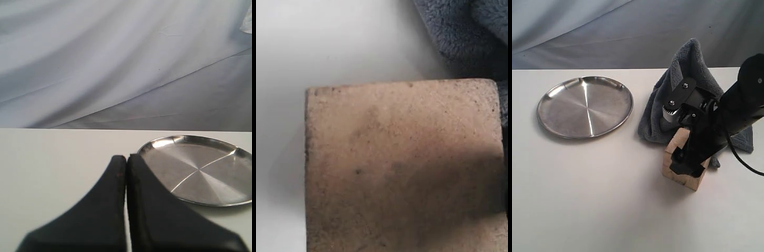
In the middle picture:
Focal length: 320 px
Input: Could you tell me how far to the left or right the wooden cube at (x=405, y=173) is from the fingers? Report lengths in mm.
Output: It comes to 12 mm right.
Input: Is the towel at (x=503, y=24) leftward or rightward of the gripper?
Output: Right!
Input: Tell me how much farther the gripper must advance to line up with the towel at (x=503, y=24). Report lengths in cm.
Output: That'd be 6.3 cm.
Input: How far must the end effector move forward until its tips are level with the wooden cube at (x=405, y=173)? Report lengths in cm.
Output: 0.6 cm more.
